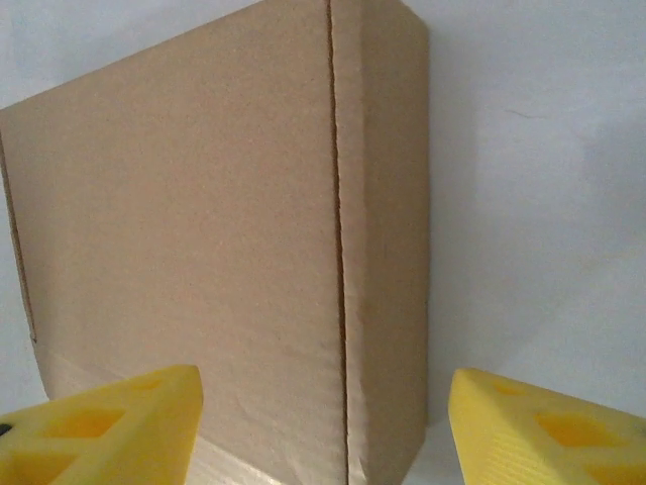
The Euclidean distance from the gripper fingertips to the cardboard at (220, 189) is 0.07 meters.
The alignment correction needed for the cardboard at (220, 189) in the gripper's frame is 0.04 meters to the left and 0.03 meters up.
